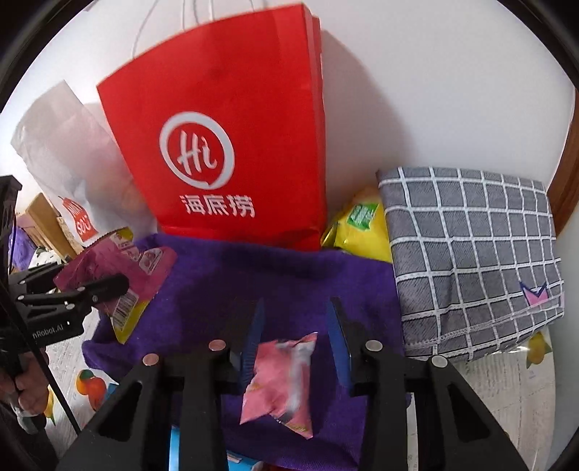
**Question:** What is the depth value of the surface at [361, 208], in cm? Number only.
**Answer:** 25.9

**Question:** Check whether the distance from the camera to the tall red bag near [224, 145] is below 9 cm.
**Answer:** no

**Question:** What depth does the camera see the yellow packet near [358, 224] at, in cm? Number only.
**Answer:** 24.8

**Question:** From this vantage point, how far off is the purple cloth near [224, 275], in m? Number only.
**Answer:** 0.269

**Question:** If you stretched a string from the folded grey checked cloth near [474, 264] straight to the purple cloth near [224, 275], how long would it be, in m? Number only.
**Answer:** 0.306

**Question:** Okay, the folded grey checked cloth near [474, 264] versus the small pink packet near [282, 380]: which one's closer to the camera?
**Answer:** small pink packet

